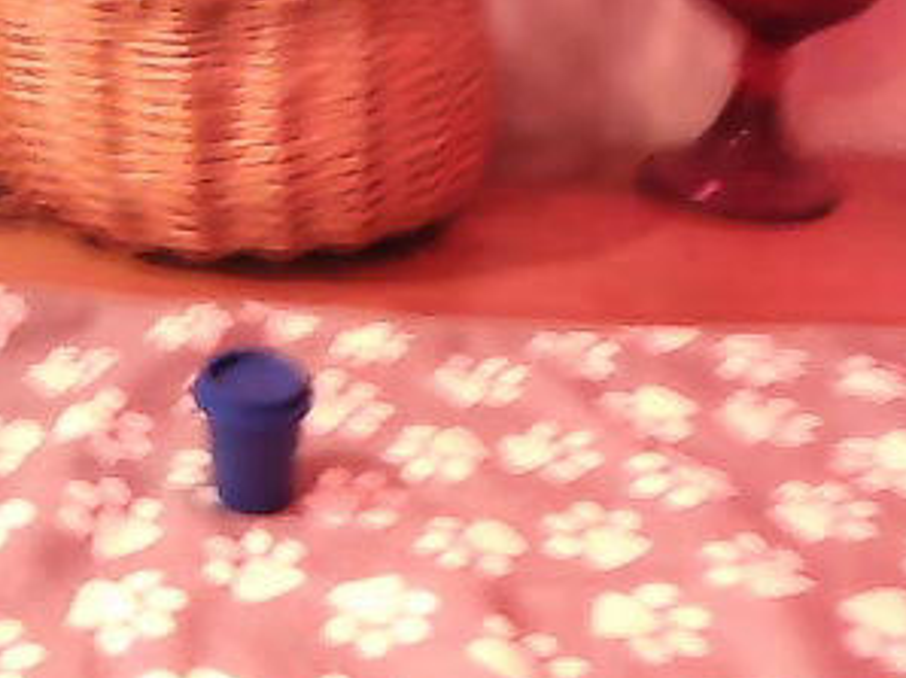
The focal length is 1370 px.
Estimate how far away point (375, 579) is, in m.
0.39
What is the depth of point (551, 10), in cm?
64.4
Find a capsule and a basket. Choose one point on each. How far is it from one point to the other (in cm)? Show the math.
Capsule: pixel (253, 427), depth ≈ 39.3 cm
Basket: pixel (220, 56), depth ≈ 49.4 cm
Difference across the image ≈ 14.1 cm
Depth difference = 49.4 - 39.3 = 10.1 cm
Total distance = √(difference across the image² + depth difference²) = √(14.1² + 10.1²) = 17.3 cm
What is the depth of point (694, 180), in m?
0.62
